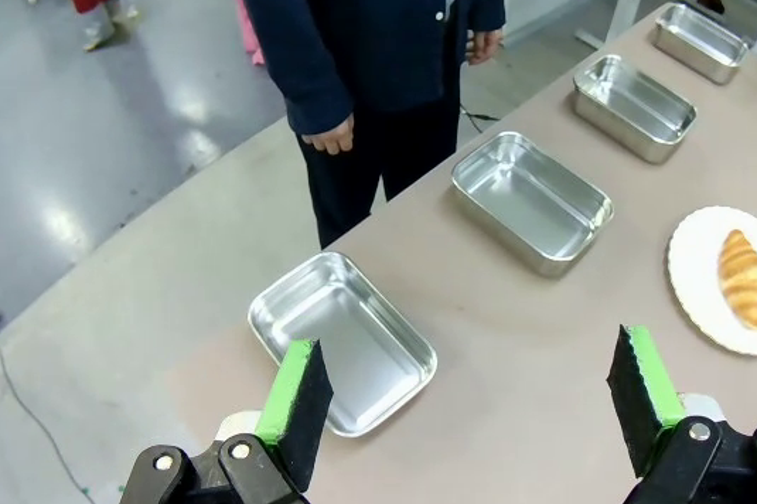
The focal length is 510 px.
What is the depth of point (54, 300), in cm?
152.6
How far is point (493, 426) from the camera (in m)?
0.514
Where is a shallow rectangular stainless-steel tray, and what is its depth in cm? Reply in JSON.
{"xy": [378, 360], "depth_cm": 55.2}
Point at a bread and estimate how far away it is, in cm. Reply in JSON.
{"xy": [743, 271], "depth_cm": 58.8}
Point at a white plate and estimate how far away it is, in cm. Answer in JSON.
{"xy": [694, 261], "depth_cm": 62.8}
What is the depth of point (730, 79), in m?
0.869
